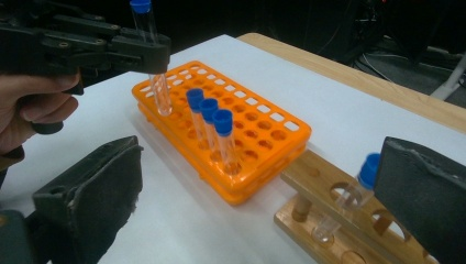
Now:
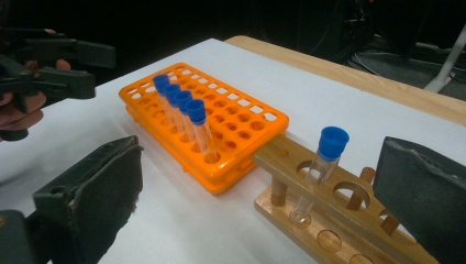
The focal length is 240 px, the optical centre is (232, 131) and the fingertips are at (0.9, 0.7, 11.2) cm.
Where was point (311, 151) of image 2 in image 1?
[344, 172]
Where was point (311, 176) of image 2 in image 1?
[343, 198]
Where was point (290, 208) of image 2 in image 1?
[313, 225]
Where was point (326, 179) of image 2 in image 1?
[362, 205]
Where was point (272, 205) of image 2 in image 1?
[292, 220]
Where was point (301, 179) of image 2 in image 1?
[332, 201]
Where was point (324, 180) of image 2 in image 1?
[359, 206]
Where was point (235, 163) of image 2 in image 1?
[257, 175]
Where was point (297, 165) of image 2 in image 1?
[330, 187]
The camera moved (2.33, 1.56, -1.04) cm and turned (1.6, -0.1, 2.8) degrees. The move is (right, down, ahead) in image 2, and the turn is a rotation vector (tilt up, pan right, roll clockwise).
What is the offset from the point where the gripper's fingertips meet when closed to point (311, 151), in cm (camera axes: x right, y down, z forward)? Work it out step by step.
In image 1: (344, 172)
Lens distortion: small
Without the rotation = (344, 172) rotated by (-1.6, 0.1, -2.8) degrees = (347, 173)
Parallax in x = 347 - 311 = 36 px
Pixels from centre = 347 - 232 = 115 px
Depth = (focal length · move right - pixels from centre · move ahead) / parallax = (240 · 2.33 - 115 · (-1.04)) / 36 = (559.2 - (-119.6)) / 36 = 678.8 / 36 = 18.9 cm
Right of the camera = (x - centre x) · depth / focal length = (311 - 232) · 18.9 / 240 = 6.2 cm
Down from the camera = (y - centre y) · depth / focal length = (151 - 131) · 18.9 / 240 = 1.6 cm
Offset = (right, down, depth) - fingertips = (6.2, 1.6, 18.9) - (0.9, 0.7, 11.2) = (5.3, 0.9, 7.7) cm
Between the fingers? no
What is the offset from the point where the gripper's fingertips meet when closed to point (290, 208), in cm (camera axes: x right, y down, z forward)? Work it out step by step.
In image 1: (313, 225)
Lens distortion: small
Without the rotation = (313, 225) rotated by (-1.6, 0.1, -2.8) degrees = (319, 229)
Parallax in x = 319 - 290 = 29 px
Pixels from centre = 319 - 232 = 87 px
Depth = (focal length · move right - pixels from centre · move ahead) / parallax = (240 · 2.33 - 87 · (-1.04)) / 29 = (559.2 - (-90.48)) / 29 = 649.68 / 29 = 22.4 cm
Right of the camera = (x - centre x) · depth / focal length = (290 - 232) · 22.4 / 240 = 5.4 cm
Down from the camera = (y - centre y) · depth / focal length = (208 - 131) · 22.4 / 240 = 7.2 cm
Offset = (right, down, depth) - fingertips = (5.4, 7.2, 22.4) - (0.9, 0.7, 11.2) = (4.5, 6.5, 11.2) cm
Between the fingers? no
